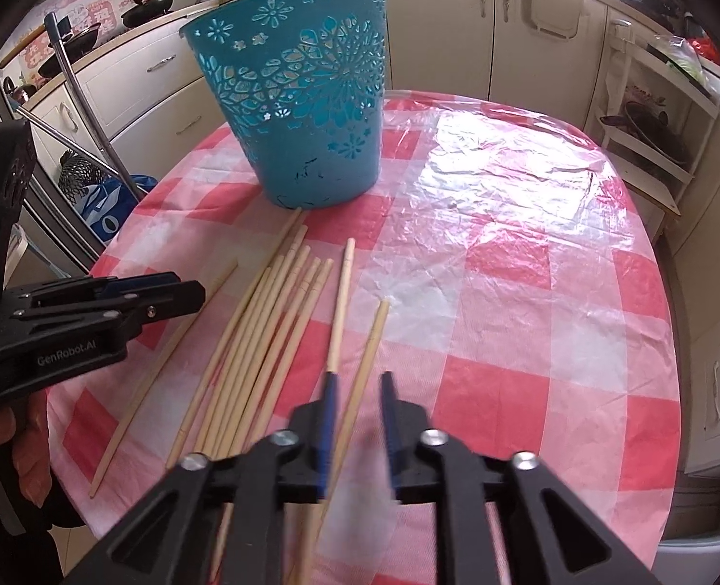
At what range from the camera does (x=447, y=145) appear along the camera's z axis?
24.5 cm

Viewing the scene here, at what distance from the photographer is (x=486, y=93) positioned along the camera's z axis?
0.820m

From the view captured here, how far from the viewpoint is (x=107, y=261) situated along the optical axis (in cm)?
21.6

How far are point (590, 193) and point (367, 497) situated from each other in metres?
0.283

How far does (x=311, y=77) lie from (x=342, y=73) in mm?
19

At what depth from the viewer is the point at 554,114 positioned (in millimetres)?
740

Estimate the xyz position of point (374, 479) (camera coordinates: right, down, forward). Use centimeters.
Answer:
(0.6, 8.1, 11.0)

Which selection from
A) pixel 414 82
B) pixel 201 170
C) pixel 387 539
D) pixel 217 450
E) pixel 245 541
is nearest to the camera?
pixel 245 541

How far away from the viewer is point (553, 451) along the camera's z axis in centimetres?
10.3

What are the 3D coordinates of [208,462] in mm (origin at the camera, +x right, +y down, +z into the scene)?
(-41, 45, 62)

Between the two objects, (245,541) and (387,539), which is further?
(387,539)

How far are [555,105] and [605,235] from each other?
955 millimetres

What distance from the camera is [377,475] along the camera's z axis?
0.366 feet

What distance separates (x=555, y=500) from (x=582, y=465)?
0.084 metres

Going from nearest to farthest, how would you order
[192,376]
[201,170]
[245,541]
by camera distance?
[245,541] → [192,376] → [201,170]

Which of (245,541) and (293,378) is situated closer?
(245,541)

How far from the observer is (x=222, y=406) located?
0.441ft

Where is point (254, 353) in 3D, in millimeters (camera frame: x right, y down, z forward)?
(-57, 32, 150)

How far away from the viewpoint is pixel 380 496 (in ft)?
0.346

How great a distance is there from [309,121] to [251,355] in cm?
13.7

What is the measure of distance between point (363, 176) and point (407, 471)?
19.2 cm

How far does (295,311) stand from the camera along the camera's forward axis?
0.164 meters

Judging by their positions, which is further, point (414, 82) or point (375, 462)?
point (414, 82)
